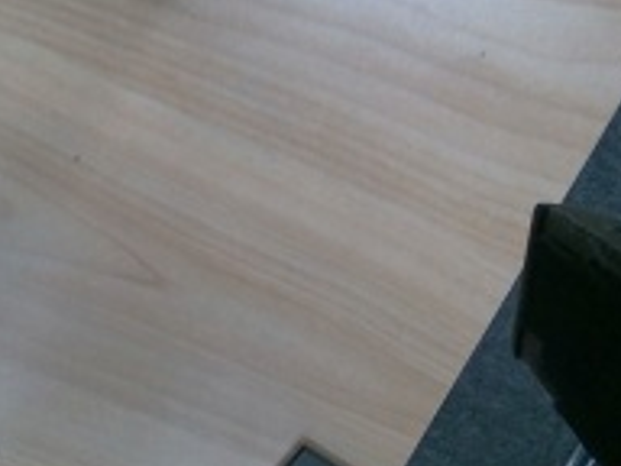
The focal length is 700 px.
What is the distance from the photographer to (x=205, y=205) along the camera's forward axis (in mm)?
210

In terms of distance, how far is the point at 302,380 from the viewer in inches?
9.17

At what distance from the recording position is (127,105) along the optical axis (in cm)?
19.6

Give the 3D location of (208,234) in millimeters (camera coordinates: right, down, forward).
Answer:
(-31, 1, 212)

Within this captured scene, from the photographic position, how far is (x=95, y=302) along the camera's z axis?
0.210m

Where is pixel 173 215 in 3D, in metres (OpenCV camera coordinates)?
(-0.042, -0.005, 0.208)

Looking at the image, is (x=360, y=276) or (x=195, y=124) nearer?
(x=195, y=124)

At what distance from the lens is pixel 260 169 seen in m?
0.211

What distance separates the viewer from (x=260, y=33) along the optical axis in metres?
0.200

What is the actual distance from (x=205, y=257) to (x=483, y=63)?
0.331ft

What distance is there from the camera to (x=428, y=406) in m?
0.246

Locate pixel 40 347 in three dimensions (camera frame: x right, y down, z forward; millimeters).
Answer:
(-84, 36, 210)

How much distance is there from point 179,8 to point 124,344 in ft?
0.340

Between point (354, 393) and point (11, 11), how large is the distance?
0.159 meters

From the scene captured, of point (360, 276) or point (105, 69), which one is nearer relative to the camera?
point (105, 69)

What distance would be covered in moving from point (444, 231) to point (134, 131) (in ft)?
0.332

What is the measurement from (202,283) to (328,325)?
4.3 centimetres

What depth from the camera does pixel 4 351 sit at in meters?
0.207

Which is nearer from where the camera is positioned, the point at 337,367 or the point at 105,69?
the point at 105,69

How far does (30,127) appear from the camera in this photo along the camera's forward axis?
0.191 m

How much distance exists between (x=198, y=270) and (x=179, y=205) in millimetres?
21
